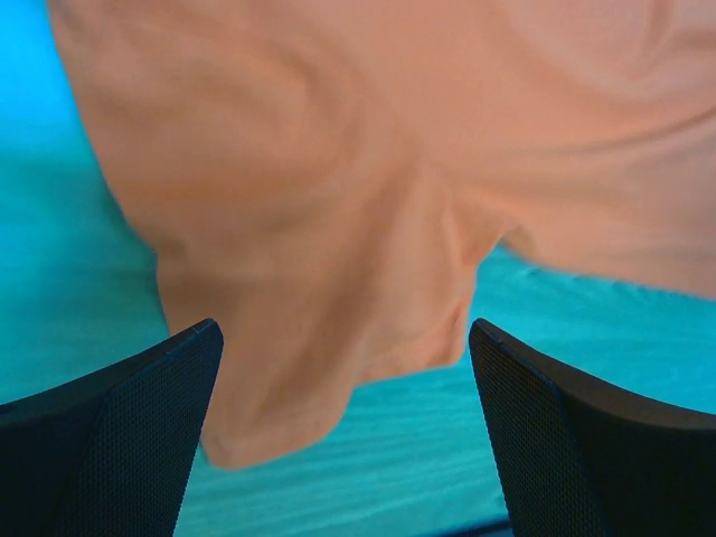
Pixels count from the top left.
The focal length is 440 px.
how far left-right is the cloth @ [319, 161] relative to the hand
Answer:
Left 0.5 inches
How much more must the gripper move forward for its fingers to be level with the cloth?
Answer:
3.0 inches
